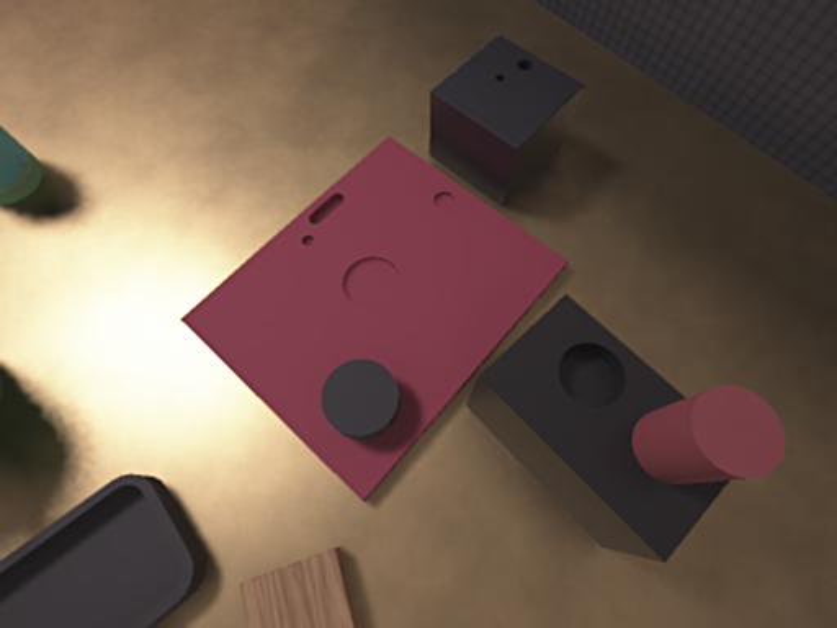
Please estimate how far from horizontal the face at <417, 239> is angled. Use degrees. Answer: 0
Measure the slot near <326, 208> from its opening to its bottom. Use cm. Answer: 0.7
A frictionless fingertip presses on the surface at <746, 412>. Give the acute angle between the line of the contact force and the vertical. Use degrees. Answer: 0
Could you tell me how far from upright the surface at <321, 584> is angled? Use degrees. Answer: 90
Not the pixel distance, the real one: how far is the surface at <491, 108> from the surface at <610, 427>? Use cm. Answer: 21.0
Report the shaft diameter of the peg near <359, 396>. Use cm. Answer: 4.4
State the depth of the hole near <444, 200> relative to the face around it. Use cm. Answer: 0.3
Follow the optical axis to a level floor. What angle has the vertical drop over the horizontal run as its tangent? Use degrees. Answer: 68
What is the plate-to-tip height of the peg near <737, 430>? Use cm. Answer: 5.0
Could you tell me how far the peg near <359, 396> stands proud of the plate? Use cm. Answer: 2.0
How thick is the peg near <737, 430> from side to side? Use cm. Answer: 3.2
